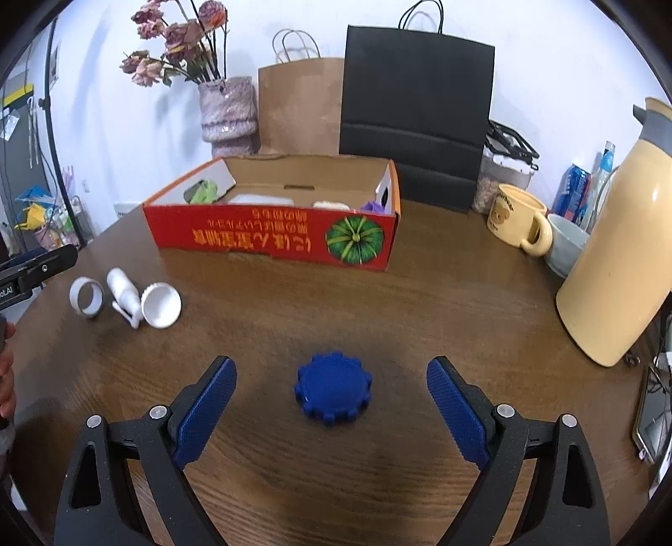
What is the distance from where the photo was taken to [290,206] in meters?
0.236

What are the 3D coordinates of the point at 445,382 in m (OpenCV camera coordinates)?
(0.045, 0.039, 0.091)

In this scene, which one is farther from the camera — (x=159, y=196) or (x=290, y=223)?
(x=159, y=196)

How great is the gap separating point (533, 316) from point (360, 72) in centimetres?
43.4

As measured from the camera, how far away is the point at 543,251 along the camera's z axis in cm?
27.9

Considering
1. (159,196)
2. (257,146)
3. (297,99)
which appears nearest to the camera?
(159,196)

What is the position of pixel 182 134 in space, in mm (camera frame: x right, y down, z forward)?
(-449, -454, 582)

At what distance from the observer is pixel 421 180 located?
1.317 ft

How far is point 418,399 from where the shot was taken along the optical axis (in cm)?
16.8

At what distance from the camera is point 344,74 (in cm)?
32.5

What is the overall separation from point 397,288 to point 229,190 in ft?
1.220

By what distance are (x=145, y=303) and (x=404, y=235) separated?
314 mm

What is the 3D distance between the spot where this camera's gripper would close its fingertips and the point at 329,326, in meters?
0.089

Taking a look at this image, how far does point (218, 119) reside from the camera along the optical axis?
0.416 m

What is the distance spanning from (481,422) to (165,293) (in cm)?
24.8

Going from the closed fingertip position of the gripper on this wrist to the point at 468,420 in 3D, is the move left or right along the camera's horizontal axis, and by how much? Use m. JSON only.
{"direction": "right", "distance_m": 0.044}

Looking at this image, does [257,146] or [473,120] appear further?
[257,146]

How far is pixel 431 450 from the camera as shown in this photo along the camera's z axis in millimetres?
138

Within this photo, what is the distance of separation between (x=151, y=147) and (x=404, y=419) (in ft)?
3.306

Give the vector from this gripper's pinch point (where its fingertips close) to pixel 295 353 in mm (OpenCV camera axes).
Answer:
(-30, 17, 68)

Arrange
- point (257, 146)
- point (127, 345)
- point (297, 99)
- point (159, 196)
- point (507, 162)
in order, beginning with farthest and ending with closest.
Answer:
1. point (257, 146)
2. point (297, 99)
3. point (507, 162)
4. point (159, 196)
5. point (127, 345)

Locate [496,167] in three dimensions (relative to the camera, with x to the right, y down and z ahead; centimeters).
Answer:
(28.1, -20.2, 34.3)

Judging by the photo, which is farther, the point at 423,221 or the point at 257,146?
the point at 257,146

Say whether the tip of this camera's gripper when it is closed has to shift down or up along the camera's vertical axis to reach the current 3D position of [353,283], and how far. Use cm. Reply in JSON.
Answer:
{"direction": "up", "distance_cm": 3.9}

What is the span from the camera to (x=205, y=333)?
20.7 cm

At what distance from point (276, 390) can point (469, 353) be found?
0.162m

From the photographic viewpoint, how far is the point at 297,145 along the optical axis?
464 mm
